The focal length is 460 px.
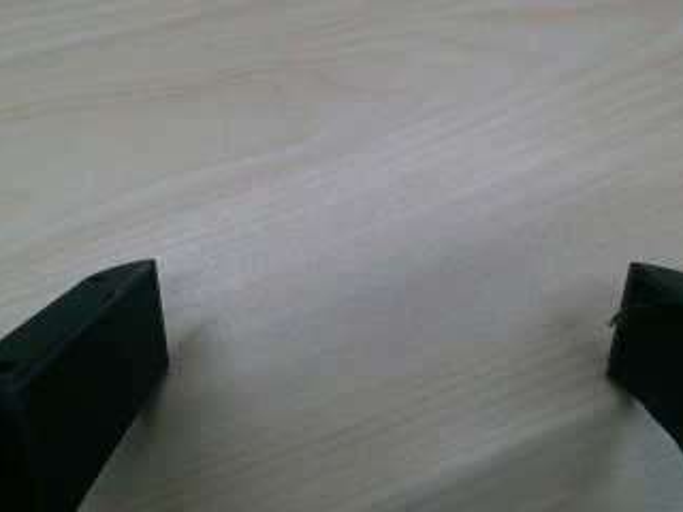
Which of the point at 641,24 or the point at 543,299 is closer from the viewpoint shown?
the point at 543,299

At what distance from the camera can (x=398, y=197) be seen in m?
0.118

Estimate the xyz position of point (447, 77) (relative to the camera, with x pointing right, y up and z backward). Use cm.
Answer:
(3.1, 5.2, -13.6)

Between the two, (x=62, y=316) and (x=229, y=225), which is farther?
(x=229, y=225)

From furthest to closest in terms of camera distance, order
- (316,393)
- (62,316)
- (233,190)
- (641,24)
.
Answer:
(641,24)
(233,190)
(316,393)
(62,316)

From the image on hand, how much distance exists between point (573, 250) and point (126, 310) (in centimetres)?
9.9

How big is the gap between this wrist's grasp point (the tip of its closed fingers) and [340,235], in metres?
0.017

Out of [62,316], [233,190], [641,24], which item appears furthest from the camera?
[641,24]

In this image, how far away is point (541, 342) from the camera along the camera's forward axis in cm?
10.2

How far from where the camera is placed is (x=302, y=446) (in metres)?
0.094

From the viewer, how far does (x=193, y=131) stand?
0.128m

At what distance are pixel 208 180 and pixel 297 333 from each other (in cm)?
4.8

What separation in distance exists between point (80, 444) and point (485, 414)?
0.244ft

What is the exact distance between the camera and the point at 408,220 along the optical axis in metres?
0.115

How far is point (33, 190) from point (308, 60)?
0.276 ft

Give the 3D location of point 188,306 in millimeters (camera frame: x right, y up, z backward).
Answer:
(-35, -12, -107)

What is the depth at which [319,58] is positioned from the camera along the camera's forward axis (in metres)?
0.140

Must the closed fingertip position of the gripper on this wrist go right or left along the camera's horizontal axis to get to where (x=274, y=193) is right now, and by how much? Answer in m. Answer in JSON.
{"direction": "left", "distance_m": 0.028}

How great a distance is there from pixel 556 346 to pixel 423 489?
0.042 m

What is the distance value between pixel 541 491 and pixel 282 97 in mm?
116

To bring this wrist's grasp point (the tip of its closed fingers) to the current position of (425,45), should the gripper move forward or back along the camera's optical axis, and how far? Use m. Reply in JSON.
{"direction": "forward", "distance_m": 0.028}

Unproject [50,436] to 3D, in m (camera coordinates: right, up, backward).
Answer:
(-0.039, -0.024, -0.061)

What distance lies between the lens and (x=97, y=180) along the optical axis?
0.400 ft

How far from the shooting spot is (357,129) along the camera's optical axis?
5.04 inches

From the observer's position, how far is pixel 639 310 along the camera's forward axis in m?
0.074

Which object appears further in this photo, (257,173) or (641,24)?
(641,24)

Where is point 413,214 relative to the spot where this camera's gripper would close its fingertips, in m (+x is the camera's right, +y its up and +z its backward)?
(0.007, 0.018, -0.003)
